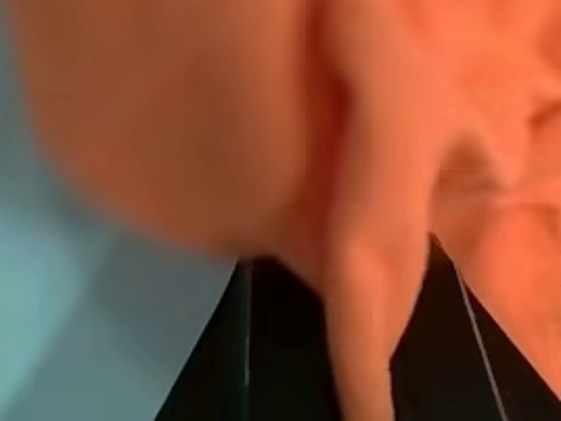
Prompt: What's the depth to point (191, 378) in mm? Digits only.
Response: 66

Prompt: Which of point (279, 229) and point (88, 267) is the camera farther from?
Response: point (88, 267)

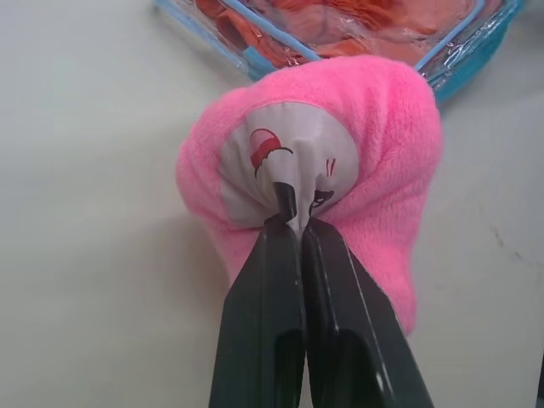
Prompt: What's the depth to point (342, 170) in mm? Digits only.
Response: 92

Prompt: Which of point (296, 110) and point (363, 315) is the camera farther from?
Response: point (296, 110)

